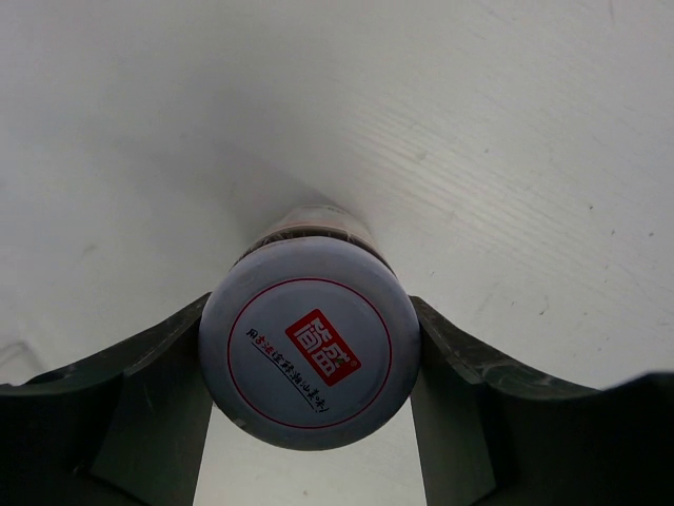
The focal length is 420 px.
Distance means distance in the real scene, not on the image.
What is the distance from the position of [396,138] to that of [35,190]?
182mm

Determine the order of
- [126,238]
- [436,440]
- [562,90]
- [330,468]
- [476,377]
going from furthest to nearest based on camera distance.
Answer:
[330,468], [126,238], [562,90], [436,440], [476,377]

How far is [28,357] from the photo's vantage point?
0.765 ft

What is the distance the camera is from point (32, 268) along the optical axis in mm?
218

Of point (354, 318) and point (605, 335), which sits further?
point (605, 335)

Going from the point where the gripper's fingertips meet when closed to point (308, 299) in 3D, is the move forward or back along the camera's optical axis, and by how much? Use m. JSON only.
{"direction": "back", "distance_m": 0.046}

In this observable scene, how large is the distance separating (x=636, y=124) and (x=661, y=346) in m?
0.127

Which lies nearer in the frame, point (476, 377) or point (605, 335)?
point (476, 377)

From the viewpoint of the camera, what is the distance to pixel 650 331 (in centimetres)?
23.1

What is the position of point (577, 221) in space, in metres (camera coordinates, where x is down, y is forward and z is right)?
(-0.018, 0.212, 0.128)

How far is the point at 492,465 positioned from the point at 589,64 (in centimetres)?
19.8

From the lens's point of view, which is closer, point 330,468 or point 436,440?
point 436,440

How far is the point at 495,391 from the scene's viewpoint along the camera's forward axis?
6.5cm

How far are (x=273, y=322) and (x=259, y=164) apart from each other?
0.386 ft

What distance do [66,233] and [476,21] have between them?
225 millimetres

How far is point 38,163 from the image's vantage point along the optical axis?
20.2cm

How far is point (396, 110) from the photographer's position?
195 mm

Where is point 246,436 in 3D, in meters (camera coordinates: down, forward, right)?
(0.109, 0.251, -0.050)

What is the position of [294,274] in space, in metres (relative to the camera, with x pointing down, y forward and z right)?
(0.004, 0.102, -0.009)

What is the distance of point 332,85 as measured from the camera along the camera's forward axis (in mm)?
192

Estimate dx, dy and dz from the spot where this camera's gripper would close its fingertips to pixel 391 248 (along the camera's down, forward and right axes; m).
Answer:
(-0.021, 0.066, 0.038)

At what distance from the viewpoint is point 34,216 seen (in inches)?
8.25

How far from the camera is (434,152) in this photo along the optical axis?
20.1cm

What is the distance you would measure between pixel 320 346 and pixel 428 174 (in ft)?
0.419

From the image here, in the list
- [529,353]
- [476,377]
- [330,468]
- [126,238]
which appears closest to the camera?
[476,377]

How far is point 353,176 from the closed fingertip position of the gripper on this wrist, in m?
0.081

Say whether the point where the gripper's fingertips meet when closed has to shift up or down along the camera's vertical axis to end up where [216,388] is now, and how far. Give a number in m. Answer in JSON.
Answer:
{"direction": "down", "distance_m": 0.018}
